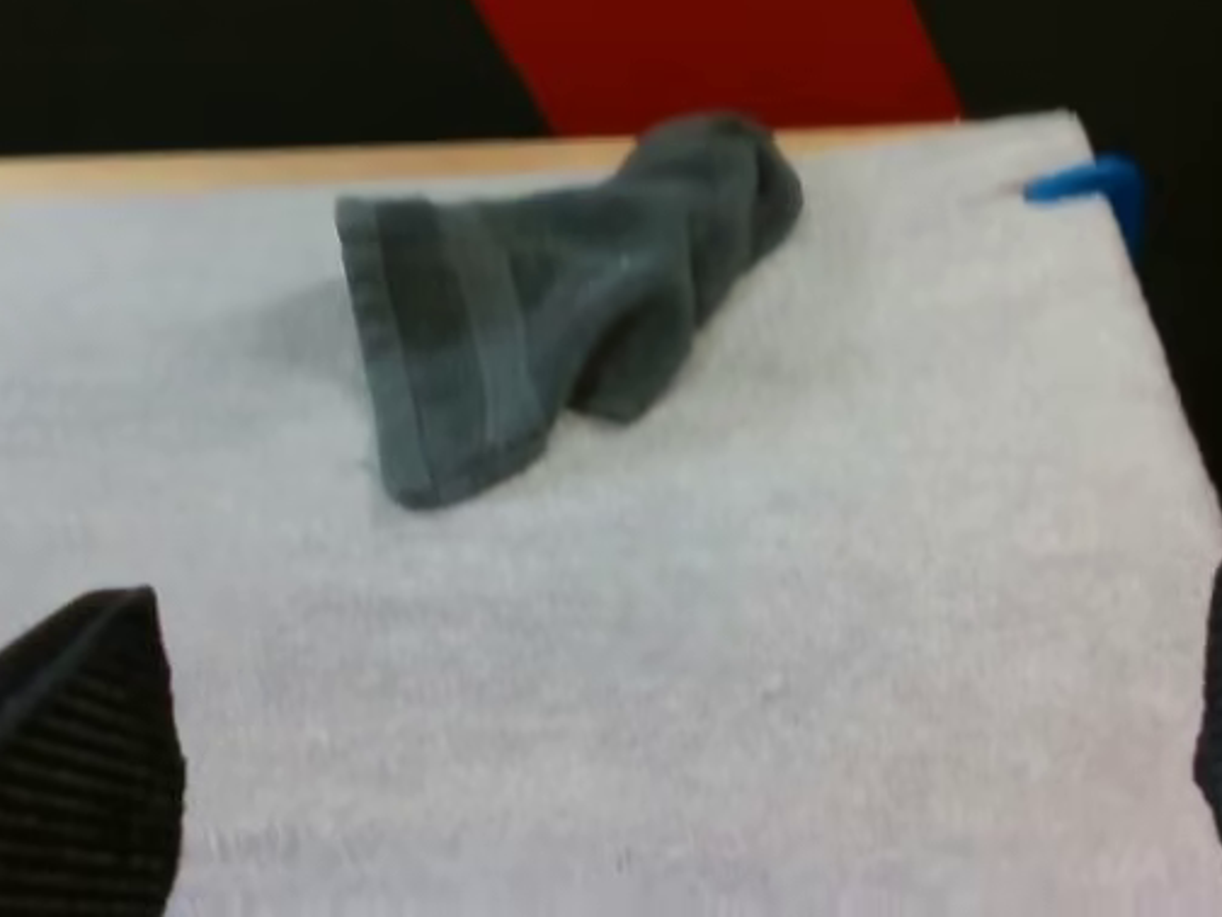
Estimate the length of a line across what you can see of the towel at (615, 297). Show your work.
Physical size ≈ 17.7 cm
Opposite edges: (364, 359), (751, 265)
Size in the image = √((751 − 364)² + (359 − 265)²) = 398 px
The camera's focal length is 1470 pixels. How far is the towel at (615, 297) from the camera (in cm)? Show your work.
Distance = focal length × physical size / size in the image = 1470 × 17.7 / 398 = 65.4 cm
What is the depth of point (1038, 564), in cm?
50.9
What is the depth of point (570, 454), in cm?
57.8
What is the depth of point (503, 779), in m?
0.457
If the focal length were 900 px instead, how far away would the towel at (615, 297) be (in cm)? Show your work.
Distance = focal length × physical size / size in the image = 900 × 17.7 / 398 = 40.0 cm
